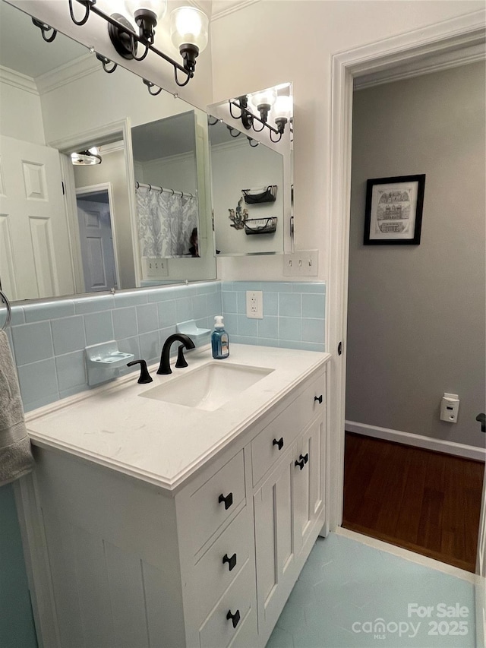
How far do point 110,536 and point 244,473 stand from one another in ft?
1.14

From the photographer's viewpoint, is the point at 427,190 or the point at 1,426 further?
the point at 427,190

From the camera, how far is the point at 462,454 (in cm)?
234

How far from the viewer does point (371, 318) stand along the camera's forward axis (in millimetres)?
2514

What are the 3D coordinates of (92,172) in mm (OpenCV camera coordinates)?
(-471, -475, 1124)

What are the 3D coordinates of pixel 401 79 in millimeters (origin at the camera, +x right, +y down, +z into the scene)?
(959, -1481, 2178)

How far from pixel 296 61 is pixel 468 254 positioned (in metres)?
1.48

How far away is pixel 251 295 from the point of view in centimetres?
169

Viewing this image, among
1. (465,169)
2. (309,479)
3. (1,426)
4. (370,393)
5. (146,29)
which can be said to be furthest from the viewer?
(370,393)

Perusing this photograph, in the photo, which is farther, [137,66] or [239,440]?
[137,66]

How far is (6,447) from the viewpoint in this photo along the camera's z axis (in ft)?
2.70

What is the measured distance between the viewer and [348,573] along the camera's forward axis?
1.53 m

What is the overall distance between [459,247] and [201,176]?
1.60 m

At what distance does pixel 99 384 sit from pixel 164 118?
1.04 meters

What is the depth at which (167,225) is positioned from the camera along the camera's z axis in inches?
58.6

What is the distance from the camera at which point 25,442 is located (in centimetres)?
86

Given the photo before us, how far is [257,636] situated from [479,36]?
208 cm

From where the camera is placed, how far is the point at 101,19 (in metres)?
1.12

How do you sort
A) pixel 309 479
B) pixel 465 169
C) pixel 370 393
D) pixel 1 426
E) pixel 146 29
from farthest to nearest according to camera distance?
pixel 370 393 > pixel 465 169 > pixel 309 479 > pixel 146 29 > pixel 1 426

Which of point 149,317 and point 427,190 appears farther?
point 427,190

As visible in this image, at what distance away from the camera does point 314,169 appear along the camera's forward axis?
1473 millimetres

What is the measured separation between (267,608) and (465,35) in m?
2.02

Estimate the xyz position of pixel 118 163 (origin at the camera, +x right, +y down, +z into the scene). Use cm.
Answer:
(-42, -54, 121)
